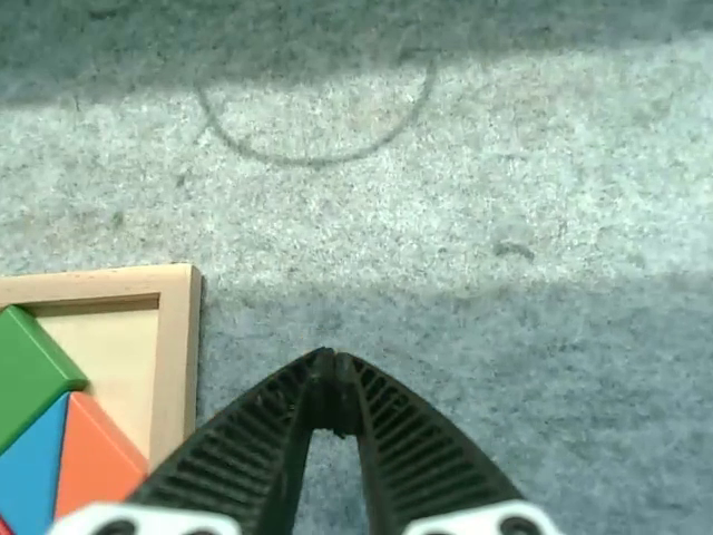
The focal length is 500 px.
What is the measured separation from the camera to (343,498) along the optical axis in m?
0.143

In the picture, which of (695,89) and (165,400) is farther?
(695,89)

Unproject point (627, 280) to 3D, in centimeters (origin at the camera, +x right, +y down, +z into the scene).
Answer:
(8.0, 0.4, 15.6)

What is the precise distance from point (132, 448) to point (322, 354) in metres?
0.071

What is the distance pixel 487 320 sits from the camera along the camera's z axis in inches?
6.13

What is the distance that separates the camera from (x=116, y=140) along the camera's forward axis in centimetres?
19.0

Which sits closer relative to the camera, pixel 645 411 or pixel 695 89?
pixel 645 411

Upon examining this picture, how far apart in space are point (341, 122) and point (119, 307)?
9.9cm

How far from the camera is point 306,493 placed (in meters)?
0.144

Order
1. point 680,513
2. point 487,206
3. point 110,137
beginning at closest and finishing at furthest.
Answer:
point 680,513 < point 487,206 < point 110,137

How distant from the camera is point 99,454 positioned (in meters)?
0.143

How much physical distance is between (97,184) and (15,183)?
0.108 feet

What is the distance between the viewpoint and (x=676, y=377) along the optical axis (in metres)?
0.146

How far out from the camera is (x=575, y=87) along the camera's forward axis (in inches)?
7.14

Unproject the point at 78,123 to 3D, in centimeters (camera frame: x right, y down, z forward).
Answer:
(-11.2, -5.6, 19.4)

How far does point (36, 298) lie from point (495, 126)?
16.3 centimetres

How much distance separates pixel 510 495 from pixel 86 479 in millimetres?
121

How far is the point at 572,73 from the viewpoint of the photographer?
0.602 feet

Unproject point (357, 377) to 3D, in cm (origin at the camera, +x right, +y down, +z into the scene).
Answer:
(-0.3, 2.5, 11.5)

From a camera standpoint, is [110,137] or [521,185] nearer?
[521,185]

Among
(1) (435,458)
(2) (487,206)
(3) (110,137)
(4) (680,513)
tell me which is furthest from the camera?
(3) (110,137)

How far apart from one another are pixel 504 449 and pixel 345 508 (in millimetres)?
48

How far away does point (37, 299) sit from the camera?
0.161m
